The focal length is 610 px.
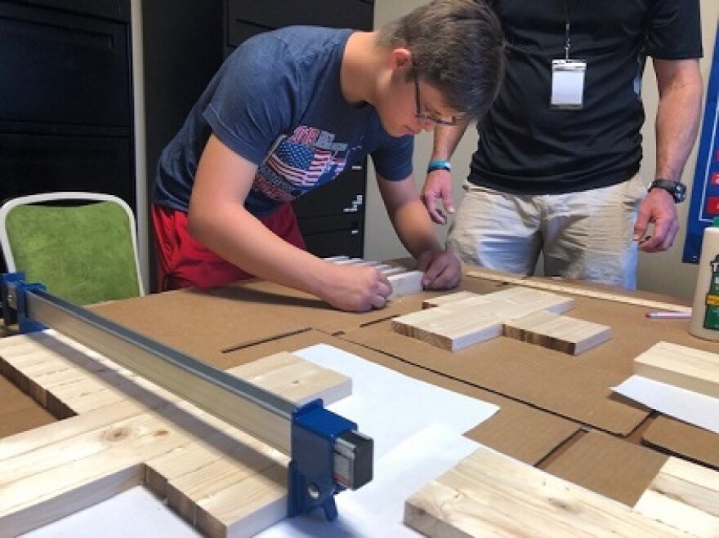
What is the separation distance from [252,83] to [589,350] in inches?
26.9

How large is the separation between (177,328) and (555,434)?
1.80 ft

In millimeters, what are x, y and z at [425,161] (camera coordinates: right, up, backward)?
(341, 559, -3150)

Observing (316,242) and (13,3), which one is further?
(316,242)

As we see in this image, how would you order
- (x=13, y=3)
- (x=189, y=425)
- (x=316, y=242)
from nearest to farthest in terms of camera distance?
(x=189, y=425), (x=13, y=3), (x=316, y=242)

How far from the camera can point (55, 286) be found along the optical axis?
1.31 m

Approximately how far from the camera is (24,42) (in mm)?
2145

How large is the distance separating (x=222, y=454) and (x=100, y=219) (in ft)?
3.60

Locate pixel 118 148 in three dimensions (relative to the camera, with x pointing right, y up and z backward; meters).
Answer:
(-0.98, 0.49, -2.47)

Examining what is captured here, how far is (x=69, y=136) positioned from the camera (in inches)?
90.8

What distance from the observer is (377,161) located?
1.46m

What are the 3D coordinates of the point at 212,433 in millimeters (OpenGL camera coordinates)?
(-134, -149, -553)

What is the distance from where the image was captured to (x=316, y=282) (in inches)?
40.9

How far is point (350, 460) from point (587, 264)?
127cm

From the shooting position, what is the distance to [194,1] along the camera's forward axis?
2400 mm

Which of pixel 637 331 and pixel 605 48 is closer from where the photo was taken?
pixel 637 331

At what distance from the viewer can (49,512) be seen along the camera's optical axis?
17.7 inches

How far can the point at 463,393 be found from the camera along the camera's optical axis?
71cm

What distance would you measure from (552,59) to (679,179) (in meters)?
0.43

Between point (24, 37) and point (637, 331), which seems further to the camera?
point (24, 37)

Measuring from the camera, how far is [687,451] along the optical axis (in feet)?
1.96

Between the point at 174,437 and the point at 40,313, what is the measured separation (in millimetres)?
384

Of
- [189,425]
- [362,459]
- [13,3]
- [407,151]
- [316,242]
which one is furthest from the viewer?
[316,242]
